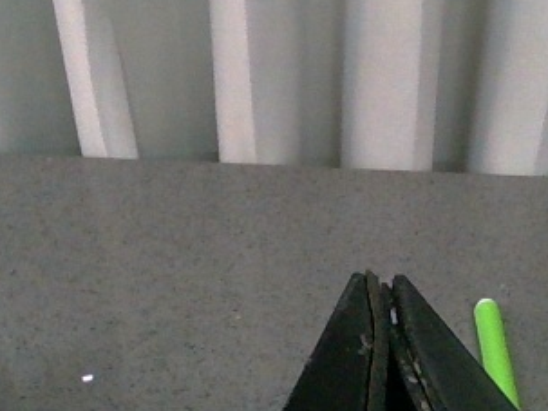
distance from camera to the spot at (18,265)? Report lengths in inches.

20.6

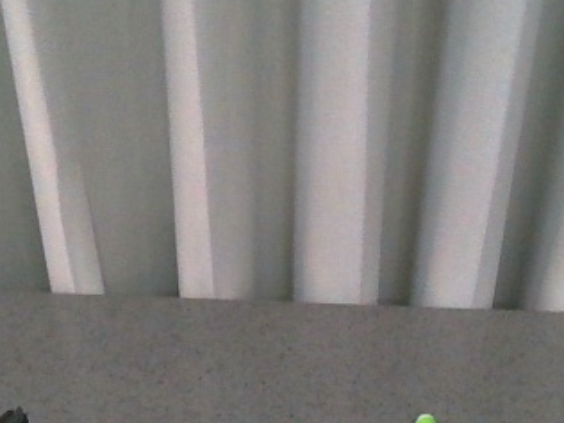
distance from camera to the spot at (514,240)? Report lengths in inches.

25.8

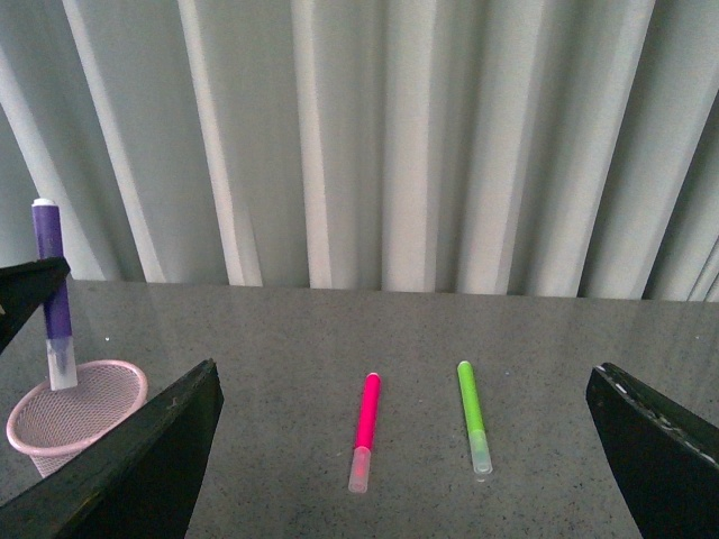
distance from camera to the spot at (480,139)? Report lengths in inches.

22.1

